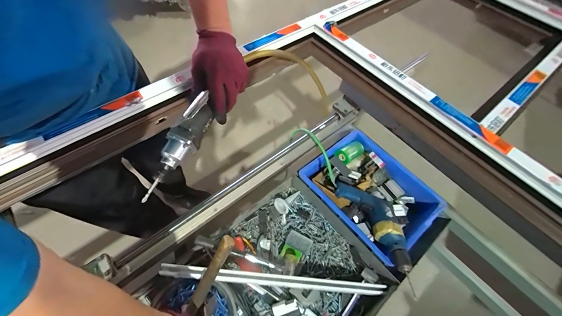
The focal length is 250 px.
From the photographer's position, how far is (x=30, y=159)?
1.276 feet

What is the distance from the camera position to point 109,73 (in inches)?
17.45

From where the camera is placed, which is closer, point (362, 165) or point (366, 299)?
point (366, 299)

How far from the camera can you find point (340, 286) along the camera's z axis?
630 mm

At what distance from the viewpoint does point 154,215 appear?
3.191 ft

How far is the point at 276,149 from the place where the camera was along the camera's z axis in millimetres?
1471

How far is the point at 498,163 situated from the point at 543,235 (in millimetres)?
202

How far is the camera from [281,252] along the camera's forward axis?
70.4 centimetres

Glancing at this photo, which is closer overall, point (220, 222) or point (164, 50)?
point (220, 222)

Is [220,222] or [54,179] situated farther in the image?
[220,222]

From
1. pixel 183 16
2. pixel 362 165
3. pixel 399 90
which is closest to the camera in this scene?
pixel 399 90

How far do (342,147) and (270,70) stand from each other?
0.344 meters

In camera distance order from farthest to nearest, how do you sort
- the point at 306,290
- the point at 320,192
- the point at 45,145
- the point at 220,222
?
the point at 220,222 > the point at 320,192 > the point at 306,290 > the point at 45,145

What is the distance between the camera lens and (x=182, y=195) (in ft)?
4.078

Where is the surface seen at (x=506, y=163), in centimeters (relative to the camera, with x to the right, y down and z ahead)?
(39.9, 1.1, 43.9)

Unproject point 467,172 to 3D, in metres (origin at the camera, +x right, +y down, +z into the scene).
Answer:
(0.404, 0.031, 0.536)

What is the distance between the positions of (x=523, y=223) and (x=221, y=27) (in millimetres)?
722

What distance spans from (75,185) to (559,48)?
46.61 inches

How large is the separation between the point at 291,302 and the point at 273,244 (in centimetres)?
15.5

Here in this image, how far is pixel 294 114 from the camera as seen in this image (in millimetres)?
1562

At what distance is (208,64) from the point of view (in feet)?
1.470

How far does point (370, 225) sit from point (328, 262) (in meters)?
0.160

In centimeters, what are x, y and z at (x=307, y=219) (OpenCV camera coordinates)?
(8.3, 19.0, 76.4)
